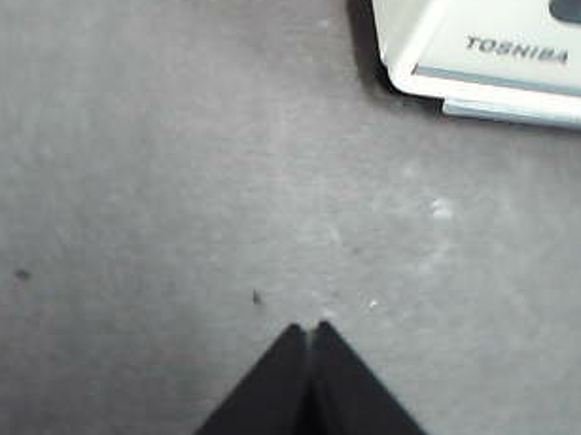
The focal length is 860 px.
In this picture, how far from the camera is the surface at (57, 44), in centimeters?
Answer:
32.2 centimeters
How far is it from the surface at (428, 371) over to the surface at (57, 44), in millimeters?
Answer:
180 millimeters
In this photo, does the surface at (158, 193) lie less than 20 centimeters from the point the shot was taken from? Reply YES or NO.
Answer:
NO
